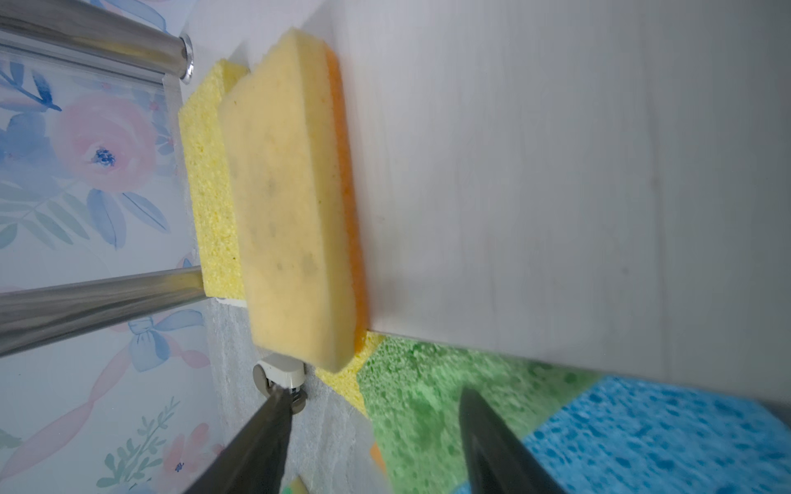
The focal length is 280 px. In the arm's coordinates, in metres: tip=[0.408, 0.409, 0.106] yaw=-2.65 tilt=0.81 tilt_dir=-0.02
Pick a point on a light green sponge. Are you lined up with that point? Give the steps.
Light green sponge: at (413, 378)
Where the gripper would land, going straight down: (439, 353)
Offset right in the picture ≈ -0.013 m
Offset up in the picture ≈ -0.014 m
Picture right, in the arm's axes = (cos(yaw), sin(yaw)) = (cos(-2.65), sin(-2.65)) = (-0.882, -0.472)
Picture up, in the arm's axes = (-sin(yaw), cos(yaw)) = (0.472, -0.882)
Move = offset right × picture right + offset up × picture up = -0.013 × (-0.882, -0.472) + (-0.014) × (0.472, -0.882) = (0.005, 0.018) m
New position = tip + move = (0.408, 0.409) + (0.005, 0.018) = (0.413, 0.427) m
Distance to move = √(0.005² + 0.018²) = 0.019 m
Lined up (within 0.02 m)? 0.019 < 0.02, so yes
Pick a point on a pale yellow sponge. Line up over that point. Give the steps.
Pale yellow sponge: at (199, 120)
Where the gripper would land, going straight down: (439, 353)
Offset right in the picture ≈ -0.136 m
Offset up in the picture ≈ 0.115 m
Picture right, in the arm's axes = (cos(yaw), sin(yaw)) = (cos(-2.65), sin(-2.65)) = (-0.882, -0.472)
Picture up, in the arm's axes = (-sin(yaw), cos(yaw)) = (0.472, -0.882)
Move = offset right × picture right + offset up × picture up = -0.136 × (-0.882, -0.472) + 0.115 × (0.472, -0.882) = (0.174, -0.037) m
New position = tip + move = (0.408, 0.409) + (0.174, -0.037) = (0.582, 0.372) m
Distance to move = √(0.174² + (-0.037)²) = 0.178 m
Lined up before moving (within 0.02 m)? 0.178 ≥ 0.02, so no
